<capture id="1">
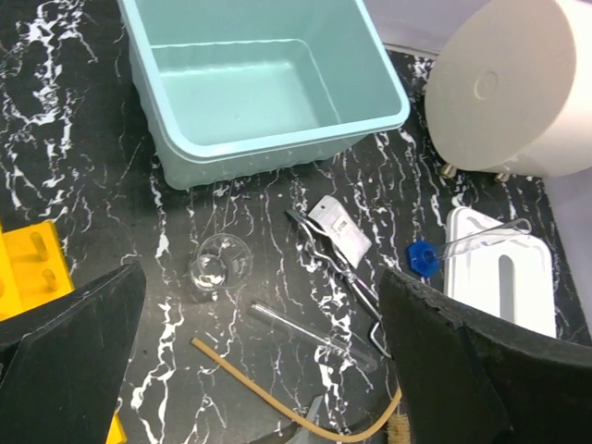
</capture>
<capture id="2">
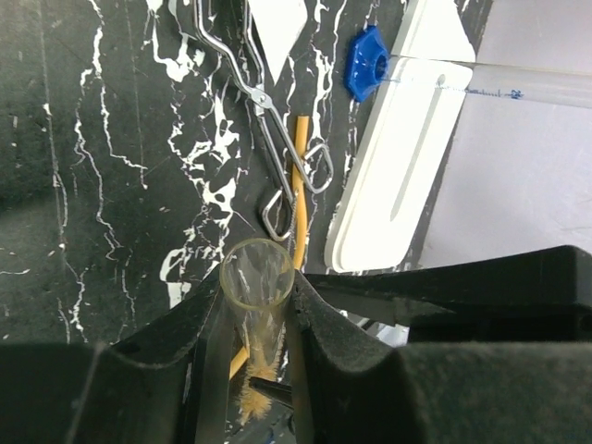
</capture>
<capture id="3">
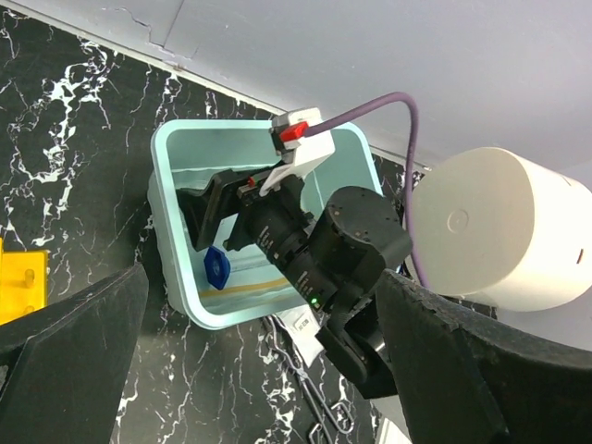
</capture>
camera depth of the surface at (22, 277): 39.9 centimetres
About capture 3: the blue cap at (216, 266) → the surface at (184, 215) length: 10.8 centimetres
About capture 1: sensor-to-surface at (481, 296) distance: 62.1 centimetres
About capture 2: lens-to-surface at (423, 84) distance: 40.5 centimetres
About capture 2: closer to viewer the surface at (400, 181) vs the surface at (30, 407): the surface at (30, 407)
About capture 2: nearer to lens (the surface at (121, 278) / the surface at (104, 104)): the surface at (104, 104)
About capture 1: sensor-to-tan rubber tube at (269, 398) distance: 43.9 centimetres
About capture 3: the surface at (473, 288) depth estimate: 58.6 centimetres
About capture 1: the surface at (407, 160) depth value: 66.0 centimetres
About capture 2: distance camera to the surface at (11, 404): 2.9 centimetres
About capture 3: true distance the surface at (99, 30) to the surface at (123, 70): 6.1 centimetres
